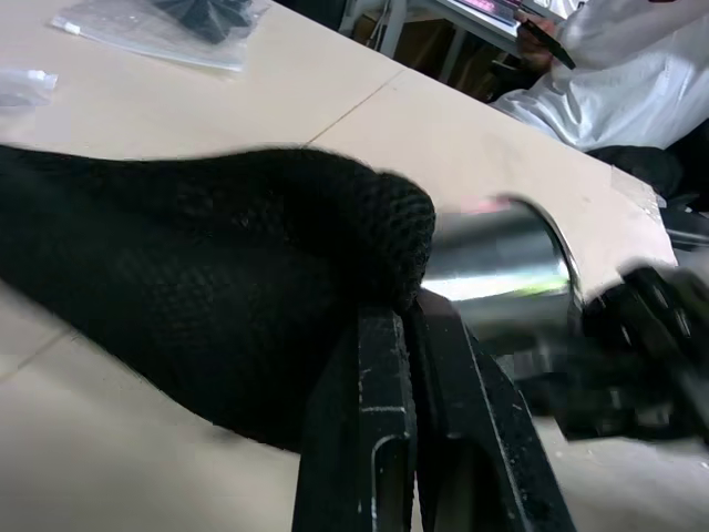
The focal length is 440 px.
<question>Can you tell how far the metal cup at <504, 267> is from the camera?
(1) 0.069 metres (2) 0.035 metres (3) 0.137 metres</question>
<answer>(3)</answer>
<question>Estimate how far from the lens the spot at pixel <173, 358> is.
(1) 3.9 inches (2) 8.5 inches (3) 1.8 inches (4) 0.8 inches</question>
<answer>(1)</answer>
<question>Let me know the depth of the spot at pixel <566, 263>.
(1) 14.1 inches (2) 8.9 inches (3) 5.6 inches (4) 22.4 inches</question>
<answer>(3)</answer>
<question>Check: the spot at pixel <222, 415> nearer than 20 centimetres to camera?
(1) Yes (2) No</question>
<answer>(1)</answer>
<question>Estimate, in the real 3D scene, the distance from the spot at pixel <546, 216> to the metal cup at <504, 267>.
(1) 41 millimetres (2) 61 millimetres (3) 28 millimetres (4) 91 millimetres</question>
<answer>(3)</answer>
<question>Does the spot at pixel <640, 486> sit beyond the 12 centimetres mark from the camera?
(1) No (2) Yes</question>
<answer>(2)</answer>
